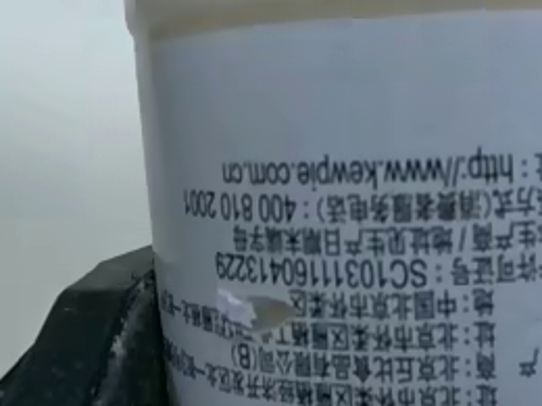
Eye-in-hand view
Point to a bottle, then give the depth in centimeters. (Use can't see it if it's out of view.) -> x=424, y=227, 6.0 cm
